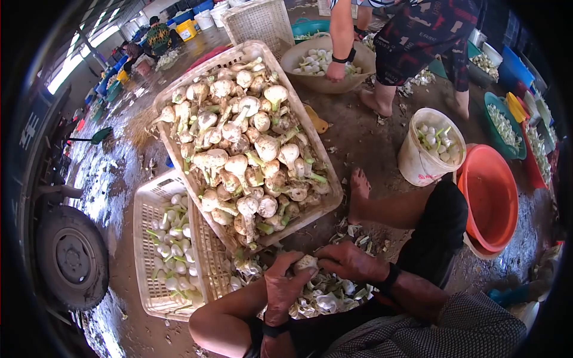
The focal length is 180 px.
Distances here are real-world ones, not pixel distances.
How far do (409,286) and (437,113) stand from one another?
2.302ft

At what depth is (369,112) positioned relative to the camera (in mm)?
883

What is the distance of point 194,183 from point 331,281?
0.560 meters

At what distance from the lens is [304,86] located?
2.953ft

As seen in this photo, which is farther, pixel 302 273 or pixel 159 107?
pixel 159 107

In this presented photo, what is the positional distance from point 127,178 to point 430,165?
1.912 metres

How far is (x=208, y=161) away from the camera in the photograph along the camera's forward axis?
1.217 feet

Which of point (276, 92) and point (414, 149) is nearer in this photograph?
point (276, 92)

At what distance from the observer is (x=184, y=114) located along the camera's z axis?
0.377 m

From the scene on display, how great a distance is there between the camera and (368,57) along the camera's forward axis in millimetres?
844

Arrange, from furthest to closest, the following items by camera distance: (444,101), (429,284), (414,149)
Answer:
(444,101) > (414,149) > (429,284)

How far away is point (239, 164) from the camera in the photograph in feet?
1.309

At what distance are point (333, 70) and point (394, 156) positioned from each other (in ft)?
1.622

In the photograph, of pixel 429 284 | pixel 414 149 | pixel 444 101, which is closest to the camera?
pixel 429 284

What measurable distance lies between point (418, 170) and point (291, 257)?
1.987ft

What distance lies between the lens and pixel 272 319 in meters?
0.278

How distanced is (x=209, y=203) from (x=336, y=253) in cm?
31.0

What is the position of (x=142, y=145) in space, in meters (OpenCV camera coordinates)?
(-1.230, -0.325, 1.114)

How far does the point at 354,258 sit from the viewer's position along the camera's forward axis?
1.021ft

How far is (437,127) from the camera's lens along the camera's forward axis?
59.2 cm

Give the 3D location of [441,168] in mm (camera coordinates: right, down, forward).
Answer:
(536, -59, 493)

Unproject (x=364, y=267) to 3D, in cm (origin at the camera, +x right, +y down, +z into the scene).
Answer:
(13.8, 15.7, 30.5)

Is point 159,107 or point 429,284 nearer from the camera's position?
point 429,284
